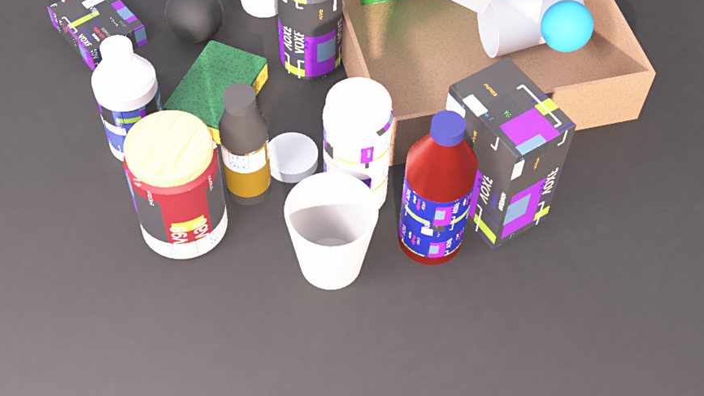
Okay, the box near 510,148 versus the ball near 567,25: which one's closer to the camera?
box

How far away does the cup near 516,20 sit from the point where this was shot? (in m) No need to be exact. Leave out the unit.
1.09

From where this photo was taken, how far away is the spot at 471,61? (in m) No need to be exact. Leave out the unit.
1.14

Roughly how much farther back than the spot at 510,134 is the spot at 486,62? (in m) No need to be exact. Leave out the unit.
0.26

